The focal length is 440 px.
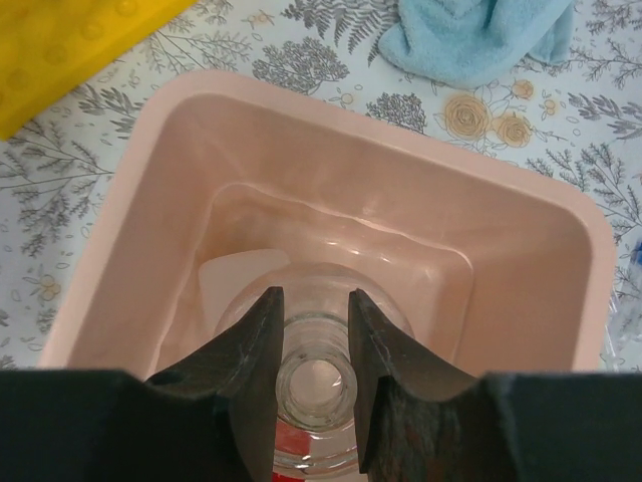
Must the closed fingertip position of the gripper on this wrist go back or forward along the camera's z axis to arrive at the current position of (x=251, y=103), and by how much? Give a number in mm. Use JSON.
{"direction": "forward", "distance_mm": 35}

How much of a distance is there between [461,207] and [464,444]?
193 millimetres

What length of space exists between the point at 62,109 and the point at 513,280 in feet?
1.10

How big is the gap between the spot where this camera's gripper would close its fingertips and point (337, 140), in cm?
7.8

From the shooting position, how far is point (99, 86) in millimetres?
328

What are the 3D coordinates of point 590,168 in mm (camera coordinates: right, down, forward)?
(222, -60, 356)

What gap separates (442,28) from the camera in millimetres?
343

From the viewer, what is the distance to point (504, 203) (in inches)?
7.96

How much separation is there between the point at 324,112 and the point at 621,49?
0.34m

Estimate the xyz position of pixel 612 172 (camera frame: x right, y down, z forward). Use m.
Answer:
(0.241, -0.057, 0.358)

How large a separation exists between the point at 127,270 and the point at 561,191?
0.633 feet

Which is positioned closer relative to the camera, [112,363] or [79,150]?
[112,363]

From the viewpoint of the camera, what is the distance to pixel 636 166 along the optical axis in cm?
36.1

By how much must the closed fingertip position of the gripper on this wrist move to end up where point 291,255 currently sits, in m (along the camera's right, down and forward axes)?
(-0.020, -0.009, 0.171)

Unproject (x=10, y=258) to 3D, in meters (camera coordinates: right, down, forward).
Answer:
(-0.219, 0.012, 0.301)

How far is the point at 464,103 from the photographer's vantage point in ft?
1.17

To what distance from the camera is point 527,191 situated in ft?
0.62

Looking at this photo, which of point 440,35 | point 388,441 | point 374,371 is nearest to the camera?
point 388,441

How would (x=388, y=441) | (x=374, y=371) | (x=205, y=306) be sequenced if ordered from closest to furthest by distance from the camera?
(x=388, y=441) → (x=374, y=371) → (x=205, y=306)

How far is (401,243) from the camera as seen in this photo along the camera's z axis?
31.0 centimetres

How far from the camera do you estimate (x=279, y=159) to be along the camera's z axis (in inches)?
9.06

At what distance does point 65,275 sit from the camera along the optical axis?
303mm

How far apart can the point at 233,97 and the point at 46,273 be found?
0.701ft

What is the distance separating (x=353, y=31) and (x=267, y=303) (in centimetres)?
30.4

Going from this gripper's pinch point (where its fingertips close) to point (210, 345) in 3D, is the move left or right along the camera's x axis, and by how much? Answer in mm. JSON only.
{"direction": "left", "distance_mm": 22}

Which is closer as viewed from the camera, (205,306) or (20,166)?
(205,306)

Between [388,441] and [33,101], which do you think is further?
[33,101]
